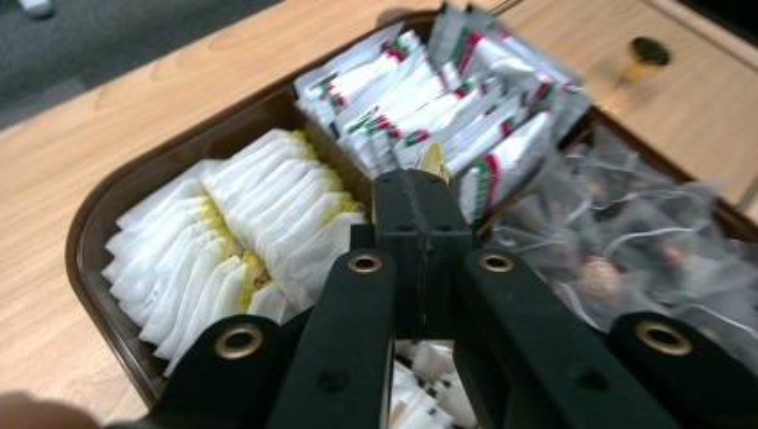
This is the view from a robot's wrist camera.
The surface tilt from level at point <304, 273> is 38 degrees.
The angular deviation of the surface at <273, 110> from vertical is 12 degrees.
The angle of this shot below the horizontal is 62 degrees.
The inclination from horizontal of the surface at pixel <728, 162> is 0 degrees.
